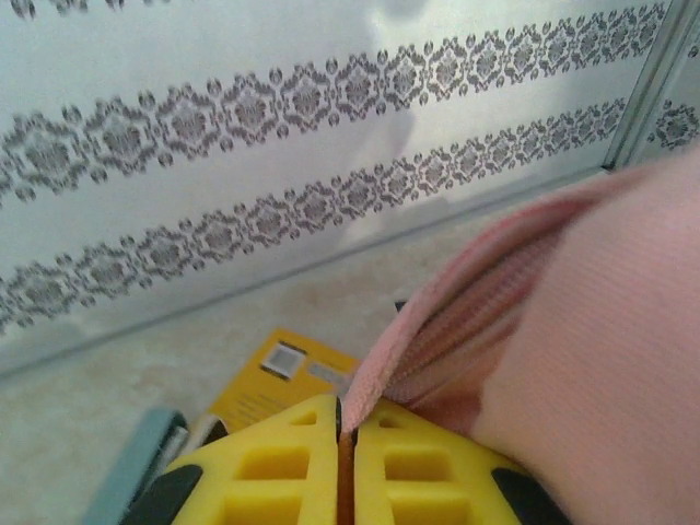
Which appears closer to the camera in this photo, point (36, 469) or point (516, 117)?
point (36, 469)

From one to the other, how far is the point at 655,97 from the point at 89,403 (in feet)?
3.001

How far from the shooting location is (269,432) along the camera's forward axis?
0.075 metres

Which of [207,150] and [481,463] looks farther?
[207,150]

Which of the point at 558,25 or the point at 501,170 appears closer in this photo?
the point at 558,25

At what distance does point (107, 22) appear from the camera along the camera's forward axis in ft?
1.091

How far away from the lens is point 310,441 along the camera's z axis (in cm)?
7.2

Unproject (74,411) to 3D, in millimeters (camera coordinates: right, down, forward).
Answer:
(-256, 141, 401)

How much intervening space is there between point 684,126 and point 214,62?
2.426 feet

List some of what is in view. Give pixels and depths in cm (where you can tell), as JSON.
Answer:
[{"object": "backpack", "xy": [591, 329]}, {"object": "yellow-orange book", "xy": [279, 377], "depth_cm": 41.6}]

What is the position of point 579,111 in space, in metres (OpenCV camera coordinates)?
(0.377, -0.245, 0.687)

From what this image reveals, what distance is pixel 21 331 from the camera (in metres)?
0.439

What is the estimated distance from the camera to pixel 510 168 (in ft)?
2.254

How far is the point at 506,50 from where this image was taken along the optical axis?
1.784 ft

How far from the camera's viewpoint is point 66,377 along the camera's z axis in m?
0.430

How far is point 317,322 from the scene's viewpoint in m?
0.488

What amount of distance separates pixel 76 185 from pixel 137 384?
19.9 cm

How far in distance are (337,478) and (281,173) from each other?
0.449m
